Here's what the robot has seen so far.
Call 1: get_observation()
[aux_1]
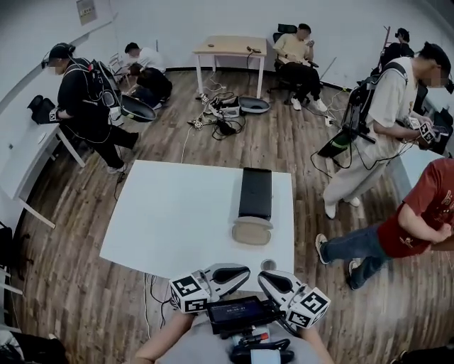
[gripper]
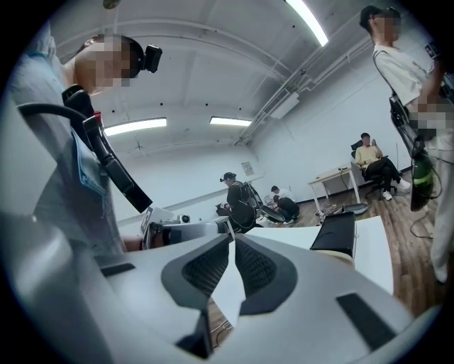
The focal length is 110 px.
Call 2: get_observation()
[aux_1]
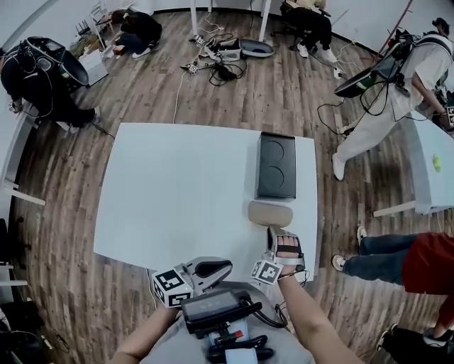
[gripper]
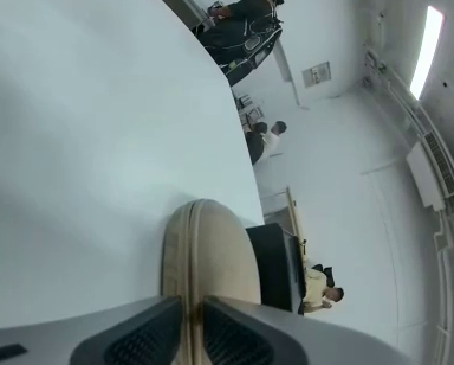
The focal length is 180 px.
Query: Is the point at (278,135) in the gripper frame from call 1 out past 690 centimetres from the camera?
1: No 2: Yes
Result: 1
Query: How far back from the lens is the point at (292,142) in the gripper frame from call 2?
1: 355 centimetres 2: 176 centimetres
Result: 1
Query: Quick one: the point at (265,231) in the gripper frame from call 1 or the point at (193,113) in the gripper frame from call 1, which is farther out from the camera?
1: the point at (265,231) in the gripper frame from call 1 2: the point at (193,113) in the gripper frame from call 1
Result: 2
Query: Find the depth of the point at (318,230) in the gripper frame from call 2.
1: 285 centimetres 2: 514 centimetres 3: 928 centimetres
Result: 1
